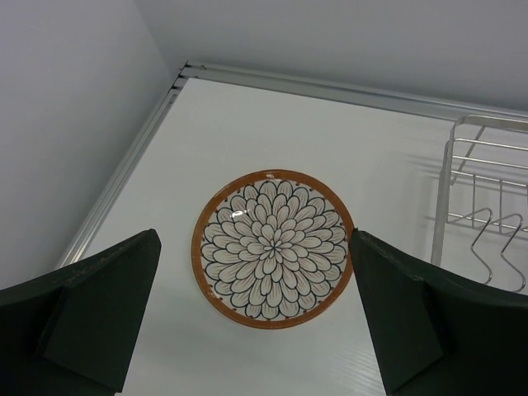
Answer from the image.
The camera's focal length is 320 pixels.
How far ahead of your fingertips is the flowered plate at column 272, row 264, counting only the way the gripper faces? [centimeters] Roughly is fine. Reply in plain English.
Answer: Close to 12 centimetres.
Operator question: is the flowered plate at column 272, row 264 on the right of the gripper? Return a boolean.
Answer: true
